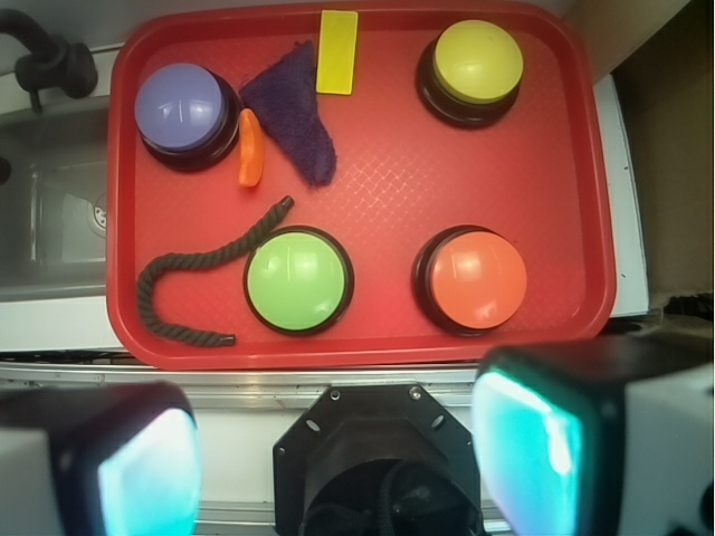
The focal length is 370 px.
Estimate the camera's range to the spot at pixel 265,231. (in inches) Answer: Maybe 11.5 inches.
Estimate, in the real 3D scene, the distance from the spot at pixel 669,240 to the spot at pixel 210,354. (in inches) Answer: Just about 15.2 inches.
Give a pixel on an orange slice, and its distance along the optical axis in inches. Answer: 251,151, 11.2 inches
